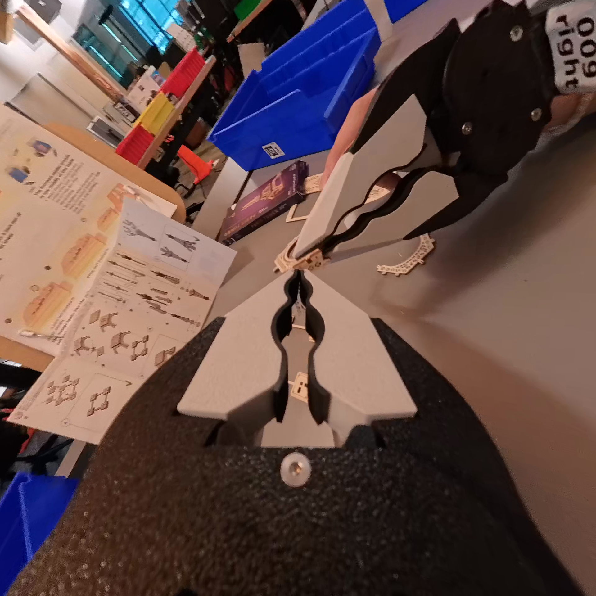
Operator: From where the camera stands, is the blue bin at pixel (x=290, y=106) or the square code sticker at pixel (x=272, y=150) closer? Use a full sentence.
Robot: Looking at the blue bin at pixel (x=290, y=106) and the square code sticker at pixel (x=272, y=150), the camera sits closer to the blue bin.
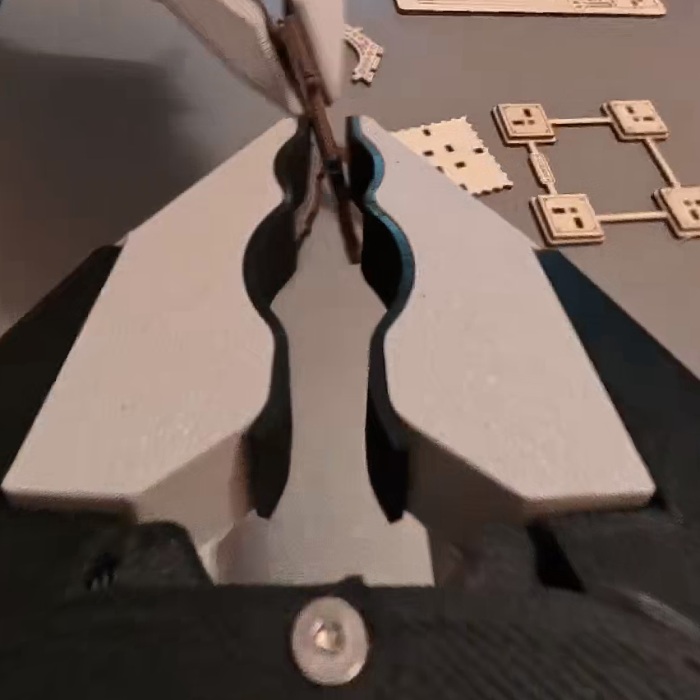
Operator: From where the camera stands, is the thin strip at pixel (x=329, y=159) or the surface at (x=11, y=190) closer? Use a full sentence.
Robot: Looking at the thin strip at pixel (x=329, y=159) and the surface at (x=11, y=190), the camera sits closer to the thin strip at pixel (x=329, y=159).
